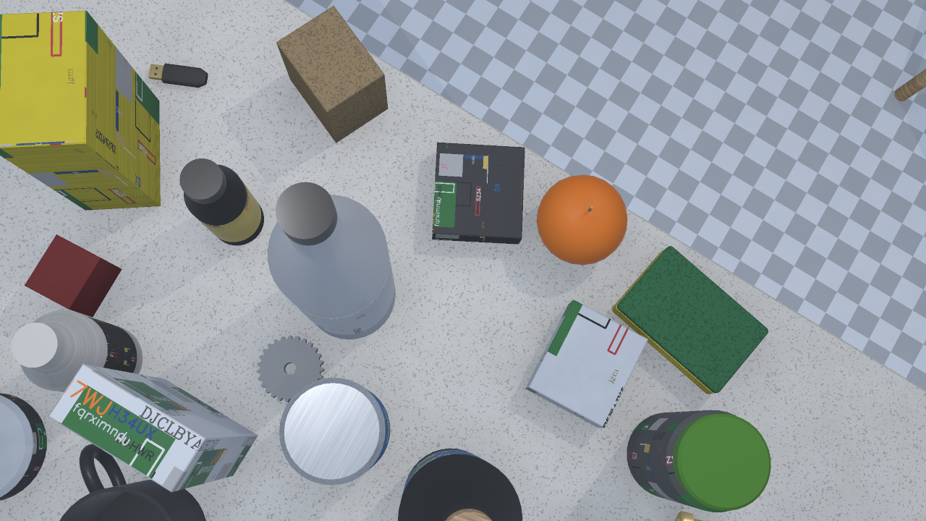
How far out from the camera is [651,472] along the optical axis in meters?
0.67

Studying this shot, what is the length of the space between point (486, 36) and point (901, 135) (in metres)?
0.84

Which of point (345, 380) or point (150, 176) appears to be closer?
point (345, 380)

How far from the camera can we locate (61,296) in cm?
69.8

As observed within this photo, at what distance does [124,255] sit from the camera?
0.76 m

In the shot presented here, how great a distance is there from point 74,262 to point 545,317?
1.240ft

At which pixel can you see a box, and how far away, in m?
(587, 364), 0.731 m

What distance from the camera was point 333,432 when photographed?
632 mm

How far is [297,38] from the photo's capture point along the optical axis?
2.343ft

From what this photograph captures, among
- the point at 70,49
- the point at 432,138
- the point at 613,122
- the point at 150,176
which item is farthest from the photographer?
the point at 613,122

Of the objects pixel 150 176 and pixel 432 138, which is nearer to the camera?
pixel 150 176

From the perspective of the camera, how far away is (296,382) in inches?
29.05

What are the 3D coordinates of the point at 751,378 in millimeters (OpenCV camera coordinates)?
(242, 99, 764)

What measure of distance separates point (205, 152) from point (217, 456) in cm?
27.9

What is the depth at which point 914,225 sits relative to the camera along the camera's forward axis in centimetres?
177.0

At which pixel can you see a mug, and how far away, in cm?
[126,501], 71.9 cm

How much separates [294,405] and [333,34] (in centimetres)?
29.2

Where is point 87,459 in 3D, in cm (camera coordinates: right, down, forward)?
(-27.1, 14.4, 65.6)

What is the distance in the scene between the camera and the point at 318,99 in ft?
2.32
